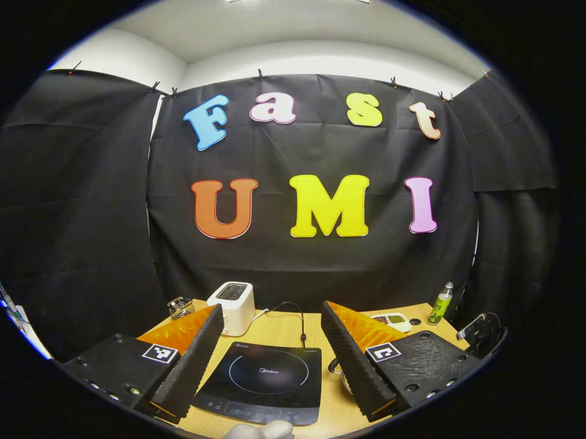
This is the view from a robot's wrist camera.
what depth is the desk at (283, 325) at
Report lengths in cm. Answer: It's roughly 61.2 cm from the lens.
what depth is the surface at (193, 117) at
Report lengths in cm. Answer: It's roughly 78.1 cm from the lens.
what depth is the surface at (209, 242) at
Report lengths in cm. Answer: It's roughly 78.8 cm from the lens.
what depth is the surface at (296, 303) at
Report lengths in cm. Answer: It's roughly 79.4 cm from the lens.
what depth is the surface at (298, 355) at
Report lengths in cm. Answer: It's roughly 41.1 cm from the lens.
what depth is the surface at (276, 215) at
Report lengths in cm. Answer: It's roughly 79.5 cm from the lens.
